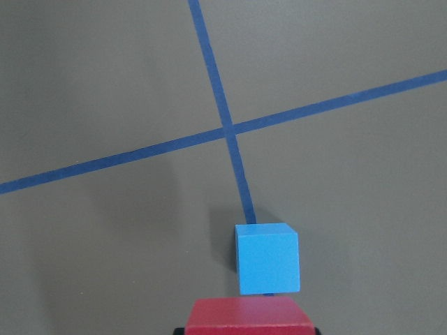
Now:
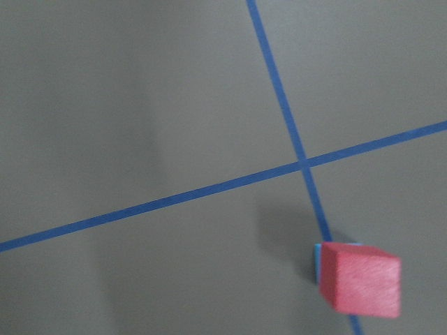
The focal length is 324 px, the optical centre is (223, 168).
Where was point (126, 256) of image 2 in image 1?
out of view
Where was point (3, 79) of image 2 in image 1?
out of view
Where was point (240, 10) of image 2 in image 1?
out of view
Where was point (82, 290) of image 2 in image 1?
out of view
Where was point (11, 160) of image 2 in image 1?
out of view
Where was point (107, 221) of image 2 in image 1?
out of view
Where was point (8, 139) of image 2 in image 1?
out of view
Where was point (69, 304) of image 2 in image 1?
out of view
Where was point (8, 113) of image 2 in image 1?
out of view
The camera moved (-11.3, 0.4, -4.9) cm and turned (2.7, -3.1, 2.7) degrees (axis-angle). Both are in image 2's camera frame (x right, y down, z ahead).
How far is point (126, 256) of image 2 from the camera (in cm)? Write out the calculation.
Same point in image 1: out of view, so can't triangulate
Estimated depth ~ 36.6 cm
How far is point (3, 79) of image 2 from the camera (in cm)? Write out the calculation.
Same point in image 1: out of view, so can't triangulate
Estimated depth ~ 38.2 cm
